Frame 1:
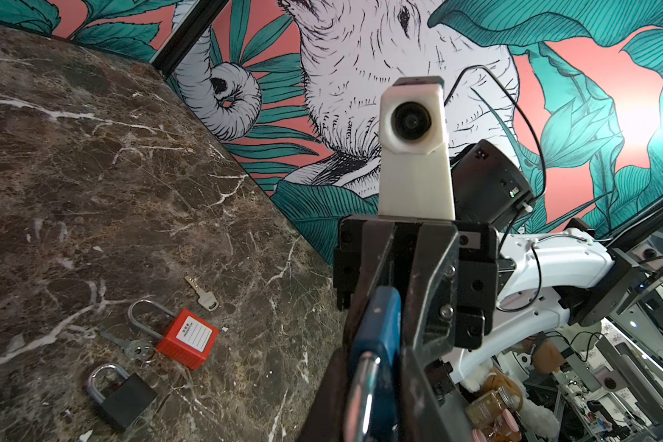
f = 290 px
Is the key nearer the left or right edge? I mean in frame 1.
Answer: Left
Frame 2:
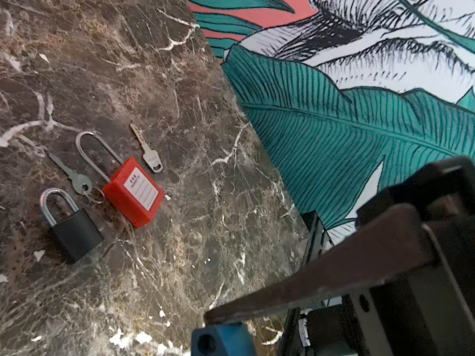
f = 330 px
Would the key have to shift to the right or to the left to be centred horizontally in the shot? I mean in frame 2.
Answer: Right
